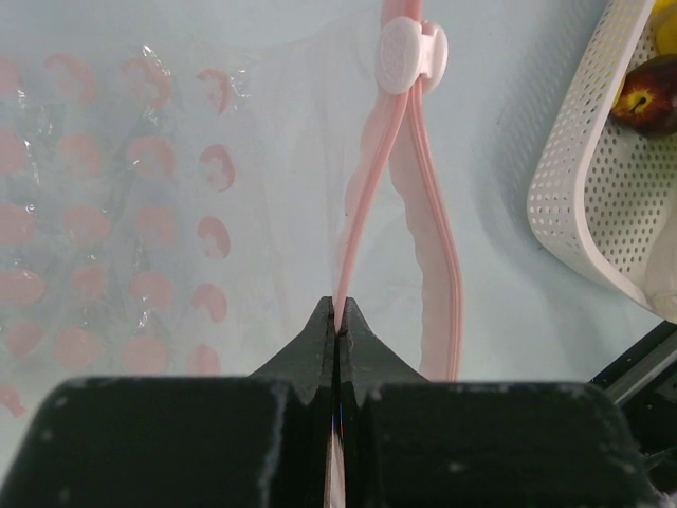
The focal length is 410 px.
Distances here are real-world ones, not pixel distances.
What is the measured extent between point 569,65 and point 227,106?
1.152ft

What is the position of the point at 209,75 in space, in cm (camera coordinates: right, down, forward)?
(-9.5, -13.0, 30.7)

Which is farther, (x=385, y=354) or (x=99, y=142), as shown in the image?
(x=99, y=142)

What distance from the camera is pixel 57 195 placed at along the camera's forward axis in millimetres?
272

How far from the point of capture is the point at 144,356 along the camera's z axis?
0.296 metres

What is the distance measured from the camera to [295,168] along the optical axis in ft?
1.087

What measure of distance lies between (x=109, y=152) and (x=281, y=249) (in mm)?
138

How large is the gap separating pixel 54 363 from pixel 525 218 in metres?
0.416

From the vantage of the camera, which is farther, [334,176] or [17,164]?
[334,176]

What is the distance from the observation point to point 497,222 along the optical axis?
1.311 feet

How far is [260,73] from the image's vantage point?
0.321m

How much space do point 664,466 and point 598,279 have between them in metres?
0.227

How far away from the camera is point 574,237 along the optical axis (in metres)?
0.338

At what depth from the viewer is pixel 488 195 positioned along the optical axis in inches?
15.56

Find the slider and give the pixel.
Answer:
[410,53]

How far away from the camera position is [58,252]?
274 mm

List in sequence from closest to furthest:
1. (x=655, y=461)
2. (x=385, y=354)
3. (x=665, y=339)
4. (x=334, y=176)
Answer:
1. (x=385, y=354)
2. (x=334, y=176)
3. (x=655, y=461)
4. (x=665, y=339)

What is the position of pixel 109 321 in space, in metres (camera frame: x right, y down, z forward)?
(-0.158, 0.049, 0.285)
